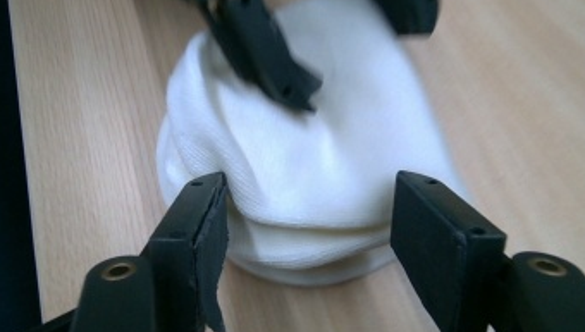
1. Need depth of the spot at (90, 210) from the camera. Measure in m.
0.125 m.
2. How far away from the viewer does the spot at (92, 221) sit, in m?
0.124 m.
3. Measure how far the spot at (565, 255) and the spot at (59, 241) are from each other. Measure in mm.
172 mm.
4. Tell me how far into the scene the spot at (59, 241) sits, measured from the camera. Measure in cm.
12.0 cm.
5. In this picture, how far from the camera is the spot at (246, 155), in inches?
3.7 in.
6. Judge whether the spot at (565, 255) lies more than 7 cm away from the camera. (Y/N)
Y.
